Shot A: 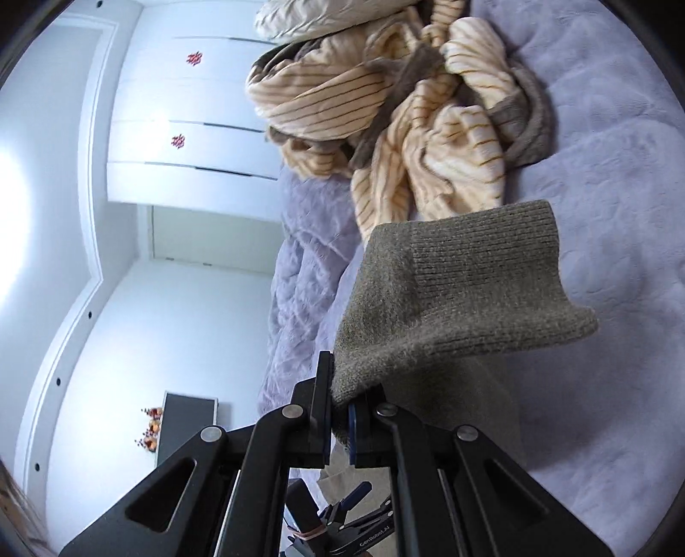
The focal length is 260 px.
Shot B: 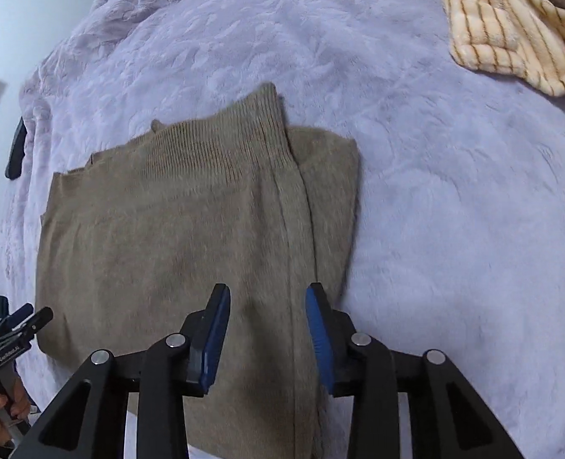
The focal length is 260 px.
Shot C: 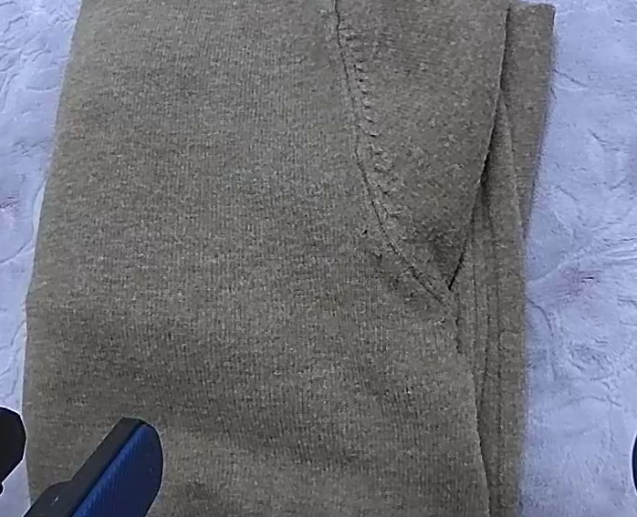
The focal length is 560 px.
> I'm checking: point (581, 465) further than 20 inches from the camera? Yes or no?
No.
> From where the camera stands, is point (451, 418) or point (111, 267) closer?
Point (451, 418).
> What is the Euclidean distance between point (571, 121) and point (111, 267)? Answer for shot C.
7.6 inches.
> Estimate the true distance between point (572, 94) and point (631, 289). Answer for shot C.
3.5 inches.
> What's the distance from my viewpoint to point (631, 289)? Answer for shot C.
7.9 inches.
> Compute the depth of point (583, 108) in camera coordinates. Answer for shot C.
8.5 inches.
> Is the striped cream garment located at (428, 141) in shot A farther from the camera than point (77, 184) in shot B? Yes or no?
Yes.
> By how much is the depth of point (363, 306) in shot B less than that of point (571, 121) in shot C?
2.9 inches.
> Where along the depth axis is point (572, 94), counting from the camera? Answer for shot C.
8.6 inches.
